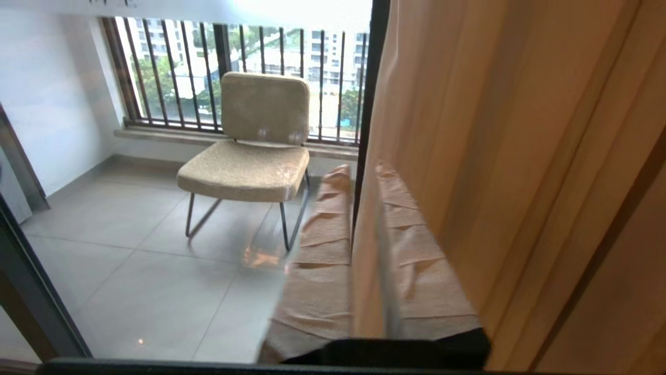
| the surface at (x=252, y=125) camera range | 178.9 centimeters. |
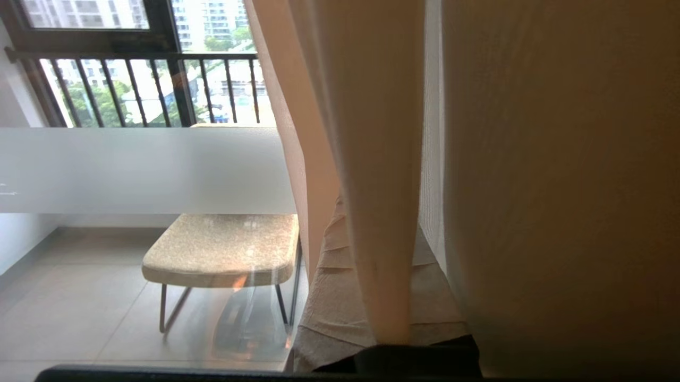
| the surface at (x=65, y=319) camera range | 158.1 centimeters. |
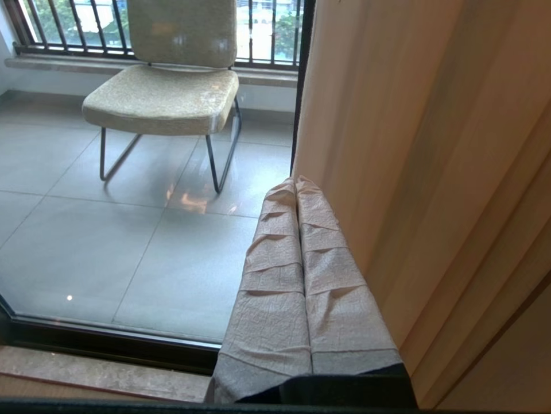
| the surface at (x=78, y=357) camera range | 117.8 centimeters. |
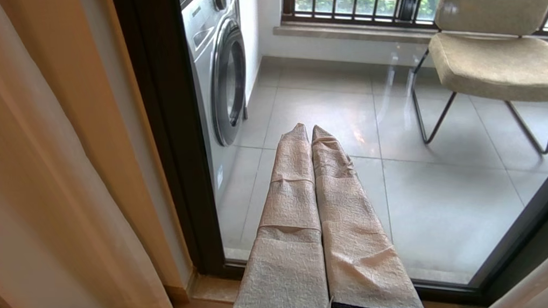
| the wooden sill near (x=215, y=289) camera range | 124.8 centimeters. |
